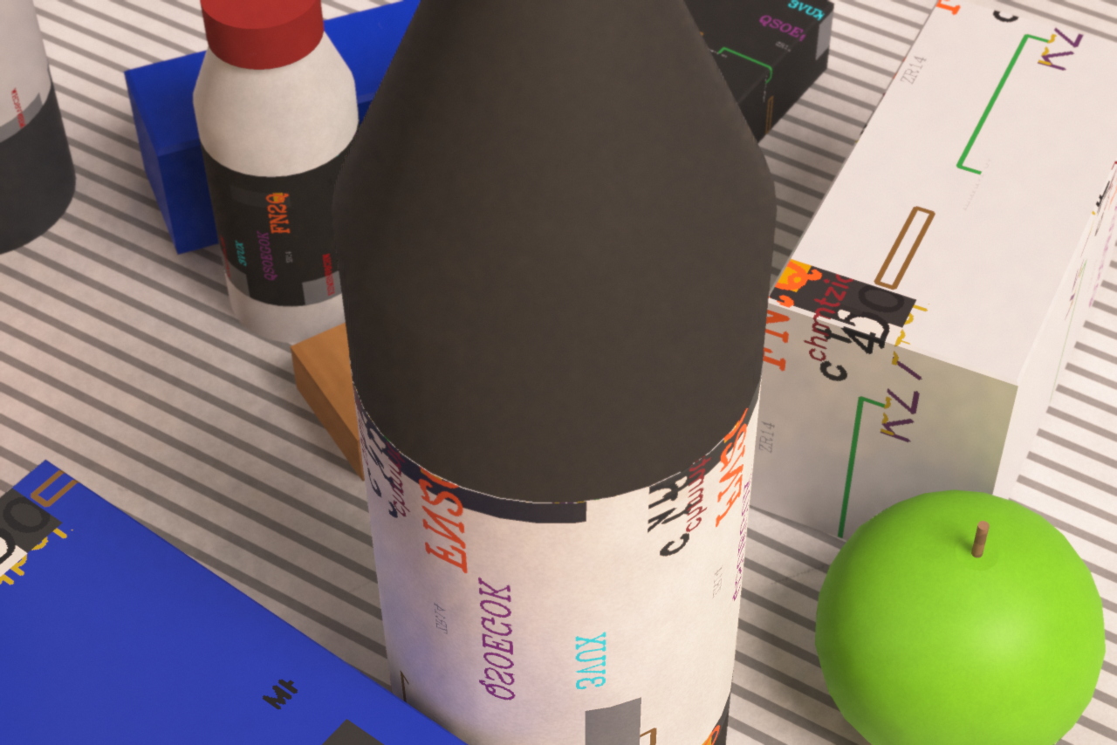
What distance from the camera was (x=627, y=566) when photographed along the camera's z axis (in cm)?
37.2

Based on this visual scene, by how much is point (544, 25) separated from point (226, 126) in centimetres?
23.9

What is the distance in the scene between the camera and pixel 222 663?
430 mm

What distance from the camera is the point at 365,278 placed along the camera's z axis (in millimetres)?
339

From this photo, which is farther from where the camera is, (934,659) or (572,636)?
(934,659)

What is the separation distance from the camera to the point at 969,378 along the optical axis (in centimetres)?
47.3

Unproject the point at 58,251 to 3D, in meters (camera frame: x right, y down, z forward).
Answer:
(-0.147, -0.036, 0.610)

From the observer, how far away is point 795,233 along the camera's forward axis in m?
0.612

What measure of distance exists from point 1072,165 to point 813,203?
0.117 meters

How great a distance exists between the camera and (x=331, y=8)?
0.684 meters

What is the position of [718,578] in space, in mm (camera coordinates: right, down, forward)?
(31, 40, 398)

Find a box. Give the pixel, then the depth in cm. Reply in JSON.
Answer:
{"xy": [942, 274], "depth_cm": 49.0}

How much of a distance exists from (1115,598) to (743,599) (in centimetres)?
9.4

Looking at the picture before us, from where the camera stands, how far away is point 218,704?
42.3 cm

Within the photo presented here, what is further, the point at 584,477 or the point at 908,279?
the point at 908,279

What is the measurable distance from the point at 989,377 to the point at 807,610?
0.086 meters

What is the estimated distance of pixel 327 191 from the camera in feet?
1.794

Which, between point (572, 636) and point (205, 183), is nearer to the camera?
point (572, 636)
